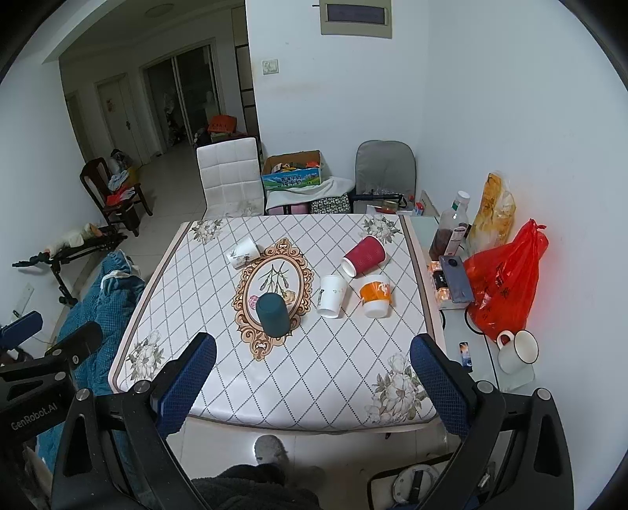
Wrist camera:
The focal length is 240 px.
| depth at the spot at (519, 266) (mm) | 402 |
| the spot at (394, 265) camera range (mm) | 690 |
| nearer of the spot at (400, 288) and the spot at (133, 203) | spot at (400, 288) |
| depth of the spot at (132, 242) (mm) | 1991 |
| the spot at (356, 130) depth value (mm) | 1276 |
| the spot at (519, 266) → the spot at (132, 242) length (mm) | 2841 |
